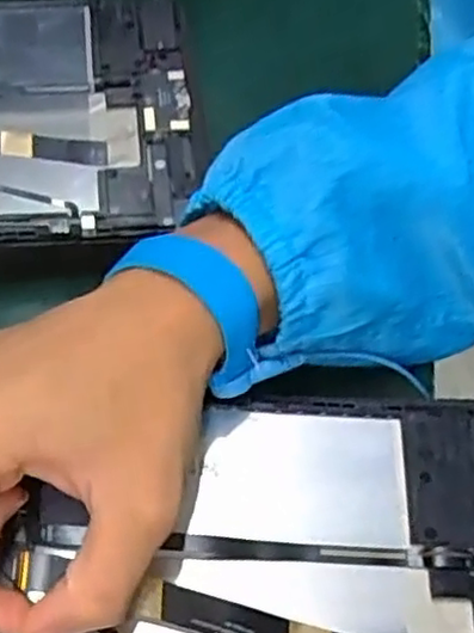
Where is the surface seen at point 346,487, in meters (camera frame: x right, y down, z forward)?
(0.057, 0.091, 0.414)

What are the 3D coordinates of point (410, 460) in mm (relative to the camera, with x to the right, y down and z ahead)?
(65, 56, 305)

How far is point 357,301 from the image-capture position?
11.99 inches

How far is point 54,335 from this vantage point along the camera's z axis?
0.257 m

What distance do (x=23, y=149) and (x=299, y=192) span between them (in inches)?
5.76

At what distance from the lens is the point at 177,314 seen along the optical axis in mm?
269

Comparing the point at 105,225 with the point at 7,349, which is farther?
the point at 105,225

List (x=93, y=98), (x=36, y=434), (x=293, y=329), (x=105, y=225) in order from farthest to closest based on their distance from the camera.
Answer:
(x=93, y=98) > (x=105, y=225) > (x=293, y=329) > (x=36, y=434)

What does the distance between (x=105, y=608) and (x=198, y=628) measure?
0.042 m

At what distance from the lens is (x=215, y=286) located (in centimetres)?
27.9

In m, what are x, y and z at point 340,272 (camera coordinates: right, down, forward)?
(0.036, -0.014, 0.296)

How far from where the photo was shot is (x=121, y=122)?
0.379 metres

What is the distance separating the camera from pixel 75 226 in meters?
0.344

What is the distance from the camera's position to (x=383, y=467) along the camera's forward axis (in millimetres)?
419

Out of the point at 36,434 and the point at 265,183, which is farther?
the point at 265,183

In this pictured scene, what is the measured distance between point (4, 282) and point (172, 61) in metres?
0.138

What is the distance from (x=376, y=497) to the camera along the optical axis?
409 mm

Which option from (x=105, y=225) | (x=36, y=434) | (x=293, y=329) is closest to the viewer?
(x=36, y=434)

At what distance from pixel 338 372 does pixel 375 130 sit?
0.306ft

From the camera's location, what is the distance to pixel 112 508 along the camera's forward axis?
0.770 feet

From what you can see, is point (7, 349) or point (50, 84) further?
point (50, 84)

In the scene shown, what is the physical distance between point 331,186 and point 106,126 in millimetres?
134

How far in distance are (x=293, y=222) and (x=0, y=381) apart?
0.387ft
